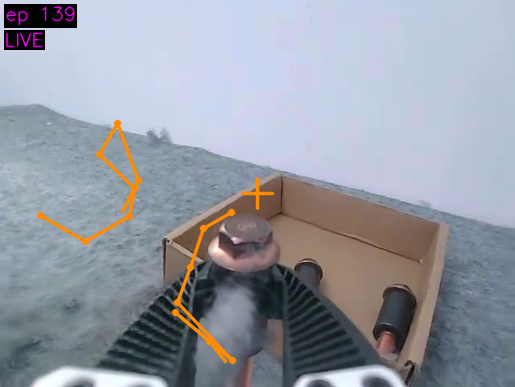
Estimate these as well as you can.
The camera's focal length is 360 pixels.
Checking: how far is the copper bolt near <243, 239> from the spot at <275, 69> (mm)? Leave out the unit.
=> 356
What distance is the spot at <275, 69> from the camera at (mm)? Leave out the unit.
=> 417
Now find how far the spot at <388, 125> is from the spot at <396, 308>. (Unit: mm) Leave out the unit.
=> 229
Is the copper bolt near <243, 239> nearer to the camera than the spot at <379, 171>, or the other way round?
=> copper bolt near <243, 239>
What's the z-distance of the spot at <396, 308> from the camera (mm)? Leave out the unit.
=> 217
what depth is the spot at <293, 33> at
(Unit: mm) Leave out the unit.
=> 395
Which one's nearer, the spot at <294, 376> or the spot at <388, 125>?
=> spot at <294, 376>
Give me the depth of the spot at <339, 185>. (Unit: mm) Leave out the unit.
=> 431
